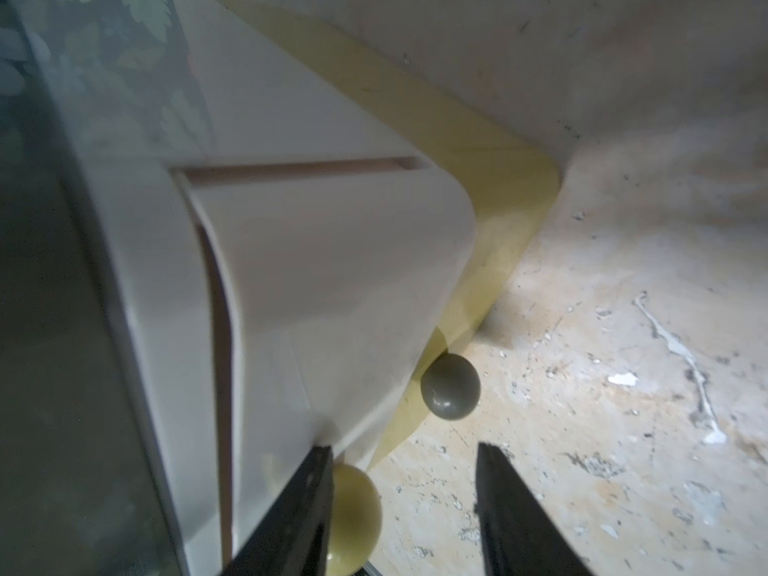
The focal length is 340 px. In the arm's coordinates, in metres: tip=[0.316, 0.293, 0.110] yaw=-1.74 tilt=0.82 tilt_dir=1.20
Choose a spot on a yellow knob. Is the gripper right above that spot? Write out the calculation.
Yellow knob: at (355, 518)
Going straight down, the gripper lands at: (551, 339)
Offset right in the image ≈ -0.008 m
Offset up in the image ≈ -0.019 m
Image right, in the arm's axes = (cos(yaw), sin(yaw)) = (cos(-1.74), sin(-1.74)) = (-0.168, -0.986)
Image up, in the arm's axes = (-sin(yaw), cos(yaw)) = (0.986, -0.168)
Move = offset right × image right + offset up × image up = -0.008 × (-0.168, -0.986) + (-0.019) × (0.986, -0.168) = (-0.017, 0.011) m
New position = tip + move = (0.316, 0.293) + (-0.017, 0.011) = (0.299, 0.304) m
Distance to move = √((-0.017)² + 0.011²) = 0.02025 m
Lined up (within 0.02 m)? 0.02025 ≥ 0.02, so no
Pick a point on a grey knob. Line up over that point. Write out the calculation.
Grey knob: at (451, 386)
Going straight down, the gripper lands at: (551, 339)
Offset right in the image ≈ -0.023 m
Offset up in the image ≈ -0.015 m
Image right, in the arm's axes = (cos(yaw), sin(yaw)) = (cos(-1.74), sin(-1.74)) = (-0.168, -0.986)
Image up, in the arm's axes = (-sin(yaw), cos(yaw)) = (0.986, -0.168)
Move = offset right × image right + offset up × image up = -0.023 × (-0.168, -0.986) + (-0.015) × (0.986, -0.168) = (-0.011, 0.025) m
New position = tip + move = (0.316, 0.293) + (-0.011, 0.025) = (0.305, 0.318) m
Distance to move = √((-0.011)² + 0.025²) = 0.027 m
Lined up before moving (within 0.02 m)? 0.027 ≥ 0.02, so no
